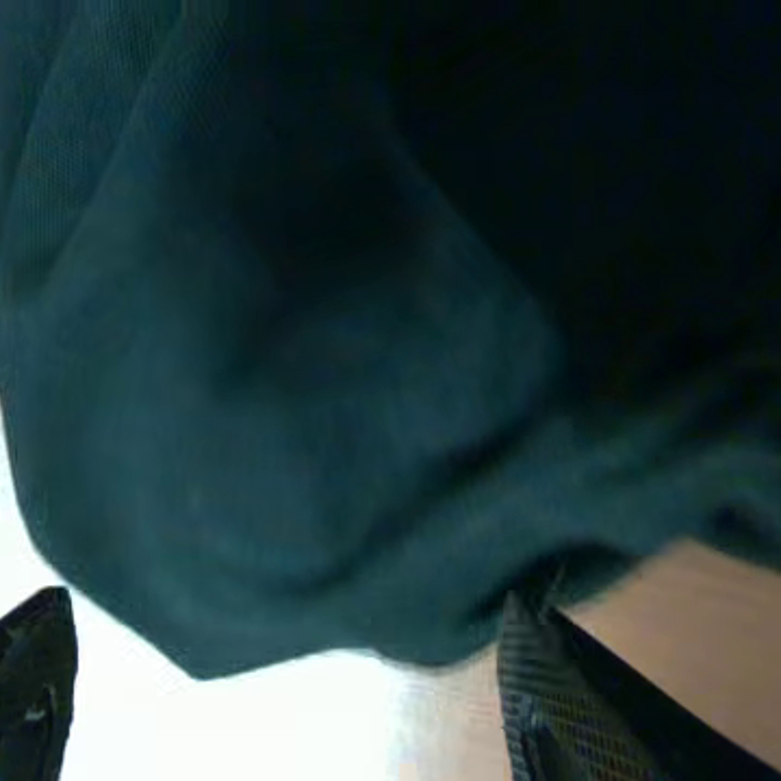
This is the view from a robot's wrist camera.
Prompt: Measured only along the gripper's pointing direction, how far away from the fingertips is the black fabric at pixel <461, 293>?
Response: 5.2cm from the fingertips.

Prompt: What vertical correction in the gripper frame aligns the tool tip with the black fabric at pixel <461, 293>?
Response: Go 3.3cm up.

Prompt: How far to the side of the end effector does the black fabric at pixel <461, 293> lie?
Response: It comes to 3.1cm right.

